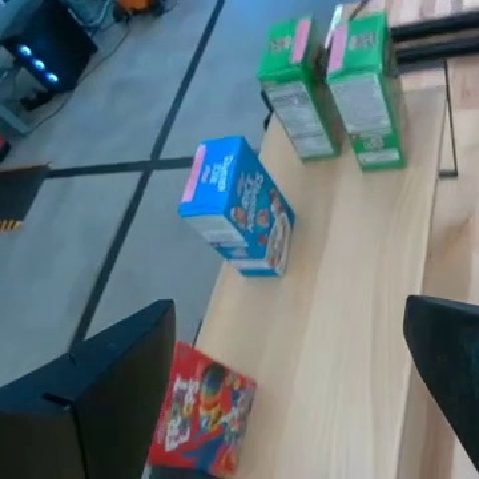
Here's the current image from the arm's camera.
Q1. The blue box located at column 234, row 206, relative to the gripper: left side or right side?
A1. left

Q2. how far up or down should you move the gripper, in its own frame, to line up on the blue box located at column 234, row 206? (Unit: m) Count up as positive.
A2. -0.032

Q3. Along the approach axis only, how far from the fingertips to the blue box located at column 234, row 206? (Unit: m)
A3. 0.226

